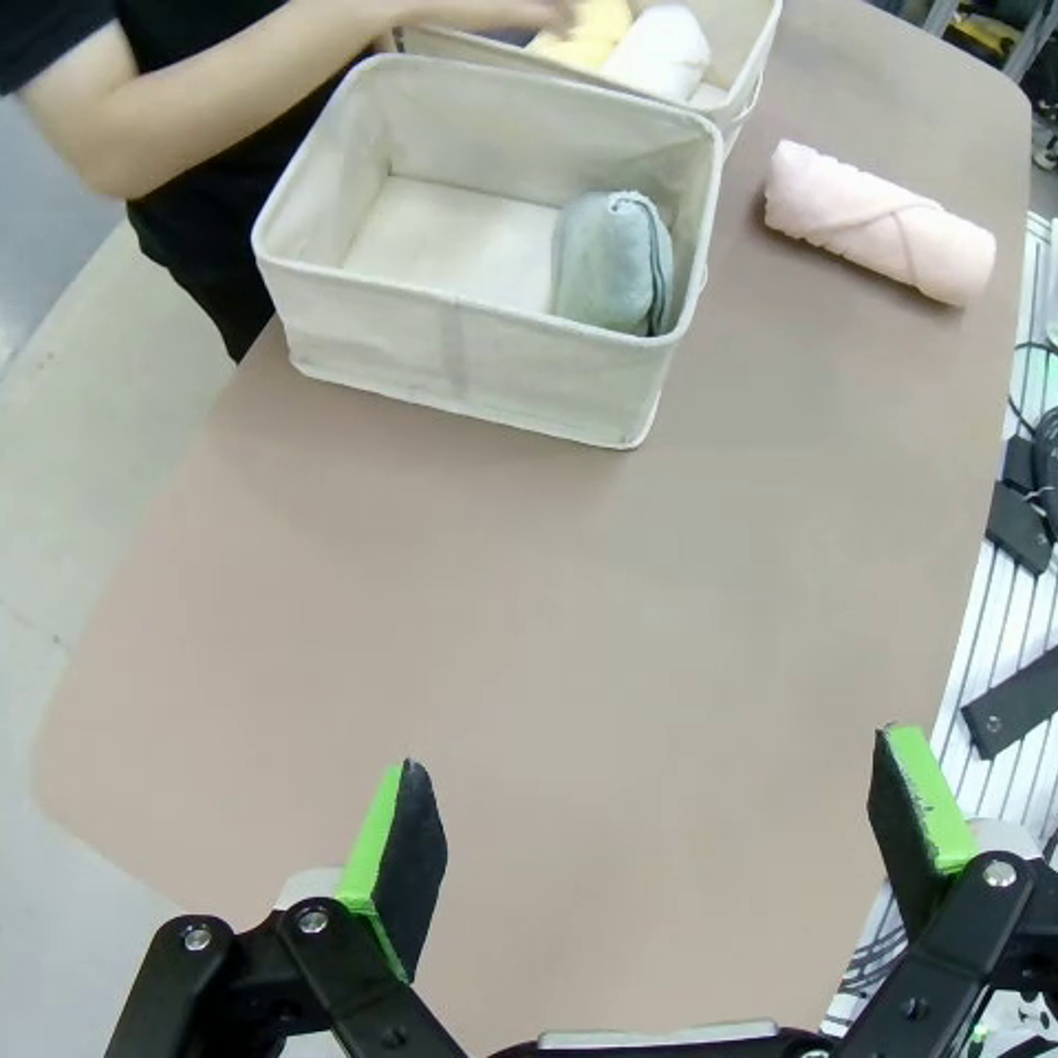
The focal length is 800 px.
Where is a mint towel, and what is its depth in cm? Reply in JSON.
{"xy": [618, 252], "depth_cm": 46.9}
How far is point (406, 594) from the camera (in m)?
0.538
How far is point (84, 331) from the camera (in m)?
1.520
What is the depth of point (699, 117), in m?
0.523
